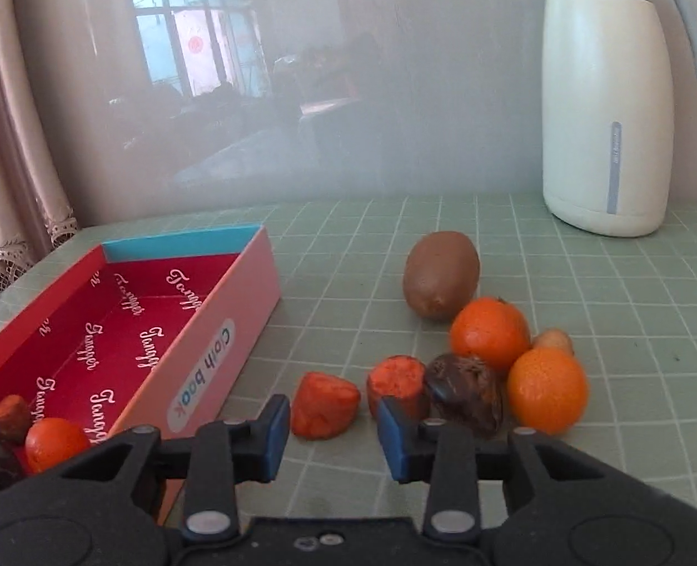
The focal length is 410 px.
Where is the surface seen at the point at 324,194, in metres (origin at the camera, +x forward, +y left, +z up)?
(0.497, 0.029, 0.108)

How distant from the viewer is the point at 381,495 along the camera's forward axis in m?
0.154

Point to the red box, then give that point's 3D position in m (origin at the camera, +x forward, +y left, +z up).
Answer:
(209, 340), at (0.198, 0.070, -0.029)

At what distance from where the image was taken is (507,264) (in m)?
0.290

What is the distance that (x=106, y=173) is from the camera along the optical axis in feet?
1.870

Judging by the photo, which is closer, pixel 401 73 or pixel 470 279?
pixel 470 279

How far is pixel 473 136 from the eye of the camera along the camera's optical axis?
0.411 meters

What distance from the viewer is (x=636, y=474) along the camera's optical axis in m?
0.132

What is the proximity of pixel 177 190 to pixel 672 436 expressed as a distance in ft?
1.992

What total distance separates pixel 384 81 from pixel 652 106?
0.272m

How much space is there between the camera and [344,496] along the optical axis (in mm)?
156

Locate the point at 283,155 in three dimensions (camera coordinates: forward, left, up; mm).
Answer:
(485, 78, 156)

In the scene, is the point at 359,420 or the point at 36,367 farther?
the point at 36,367

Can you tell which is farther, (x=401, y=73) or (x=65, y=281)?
(x=401, y=73)

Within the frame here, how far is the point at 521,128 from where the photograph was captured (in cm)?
39.0

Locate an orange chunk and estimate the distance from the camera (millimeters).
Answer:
(324, 411), 178 millimeters

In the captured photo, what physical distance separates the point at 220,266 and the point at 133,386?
0.359 feet

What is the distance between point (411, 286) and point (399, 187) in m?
0.257

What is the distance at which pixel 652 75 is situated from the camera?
224 millimetres

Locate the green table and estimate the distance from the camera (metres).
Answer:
[676, 318], 0.204 metres
